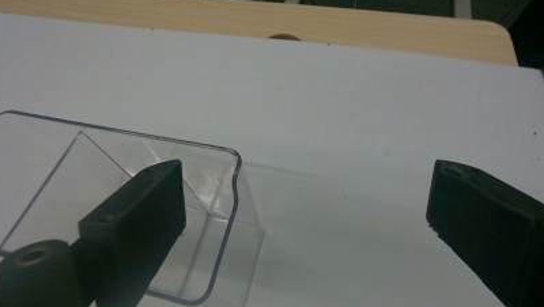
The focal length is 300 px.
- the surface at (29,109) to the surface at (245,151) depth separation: 2.1 inches.
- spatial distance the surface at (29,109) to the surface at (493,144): 16.4 inches.
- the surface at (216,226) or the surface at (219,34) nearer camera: The surface at (216,226).
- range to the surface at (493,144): 8.8 inches.
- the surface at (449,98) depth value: 9.8 inches.
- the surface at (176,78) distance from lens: 11.6 inches.
